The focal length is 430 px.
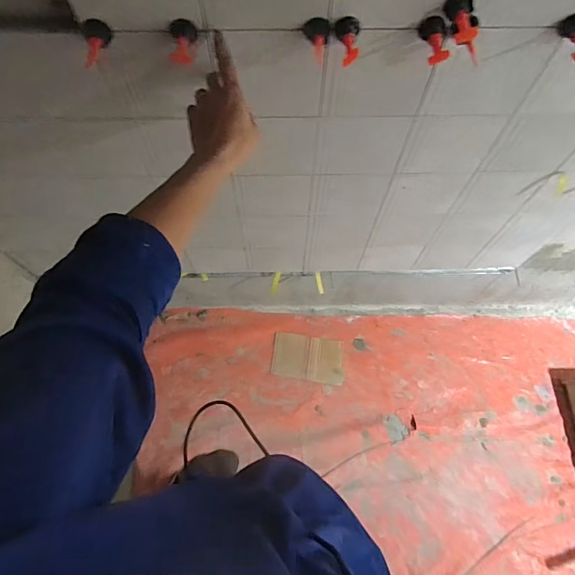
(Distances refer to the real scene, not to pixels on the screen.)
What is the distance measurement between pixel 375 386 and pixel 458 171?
2.939ft

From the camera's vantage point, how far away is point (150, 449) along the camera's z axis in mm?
1410

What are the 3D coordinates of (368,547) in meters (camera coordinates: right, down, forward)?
(0.103, 0.328, 0.582)

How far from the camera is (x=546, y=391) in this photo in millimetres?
1507

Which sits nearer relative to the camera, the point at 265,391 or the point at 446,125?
the point at 446,125

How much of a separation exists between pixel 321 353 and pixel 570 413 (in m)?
0.832

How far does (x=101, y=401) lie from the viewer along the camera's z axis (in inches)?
11.53

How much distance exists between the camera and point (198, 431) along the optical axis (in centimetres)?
139.1

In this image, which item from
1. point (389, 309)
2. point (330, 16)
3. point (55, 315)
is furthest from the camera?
point (389, 309)

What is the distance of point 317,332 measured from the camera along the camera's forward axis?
5.111 ft

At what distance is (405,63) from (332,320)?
1.094 m

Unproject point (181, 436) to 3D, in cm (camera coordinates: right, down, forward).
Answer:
(-34.0, 47.3, 143.3)

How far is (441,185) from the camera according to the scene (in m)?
0.838

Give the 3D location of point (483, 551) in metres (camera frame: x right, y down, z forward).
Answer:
(0.575, 0.768, 1.344)

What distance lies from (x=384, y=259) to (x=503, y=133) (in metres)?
0.504

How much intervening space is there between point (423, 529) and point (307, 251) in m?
0.921

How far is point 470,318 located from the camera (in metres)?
1.567

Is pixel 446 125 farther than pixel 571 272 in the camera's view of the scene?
No

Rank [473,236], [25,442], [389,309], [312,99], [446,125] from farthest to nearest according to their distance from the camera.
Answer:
1. [389,309]
2. [473,236]
3. [446,125]
4. [312,99]
5. [25,442]

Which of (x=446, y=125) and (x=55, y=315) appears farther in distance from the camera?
(x=446, y=125)

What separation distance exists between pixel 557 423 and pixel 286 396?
0.894 meters

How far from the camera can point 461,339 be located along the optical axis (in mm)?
1551

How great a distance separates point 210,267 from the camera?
1196mm
